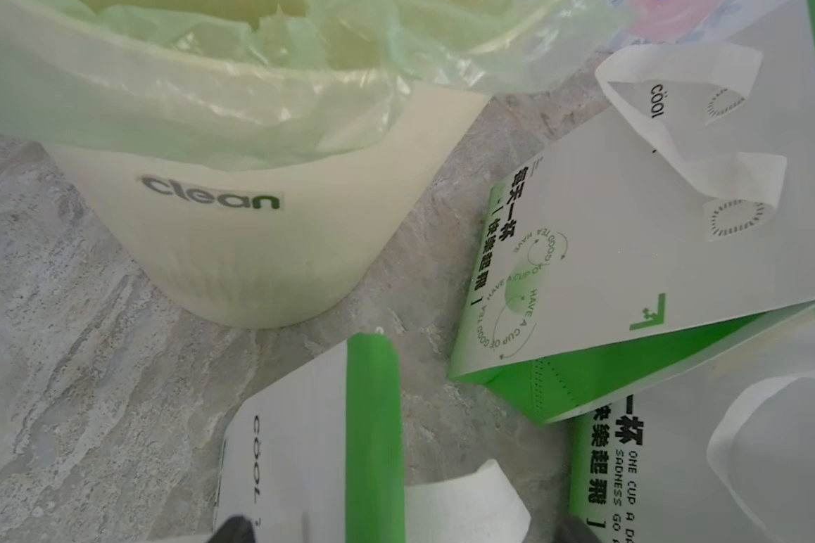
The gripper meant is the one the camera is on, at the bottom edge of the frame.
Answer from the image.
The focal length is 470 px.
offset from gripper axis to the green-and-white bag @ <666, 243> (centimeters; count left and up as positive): [-15, -2]
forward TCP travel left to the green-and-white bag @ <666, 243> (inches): 7
